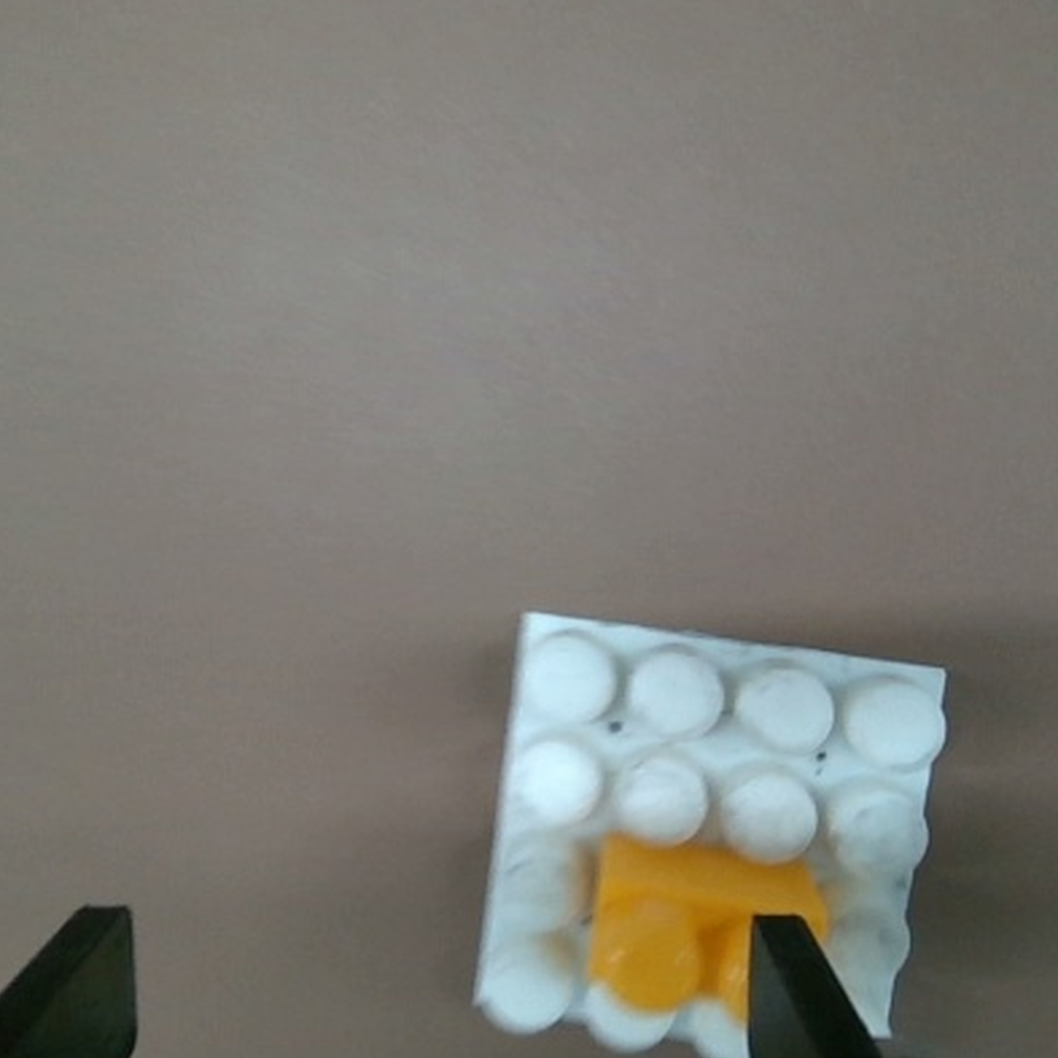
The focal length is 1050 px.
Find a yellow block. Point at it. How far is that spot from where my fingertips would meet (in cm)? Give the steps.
Where the fingertips would meet: at (446, 933), depth ≈ 16.4 cm
Yellow block: at (701, 913), depth ≈ 28.3 cm
Forward = object depth − fingertip depth = 28.3 − 16.4 = 11.9 cm
Right of the fingertips ≈ 6.2 cm
Down from the fingertips ≈ 4.0 cm
Total distance = √(forward² + right² + down²) = √(11.9² + 6.2² + 4.0²) = 14.0 cm
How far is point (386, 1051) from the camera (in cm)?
34.6
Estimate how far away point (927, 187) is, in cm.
30.4
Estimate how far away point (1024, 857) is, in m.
0.317
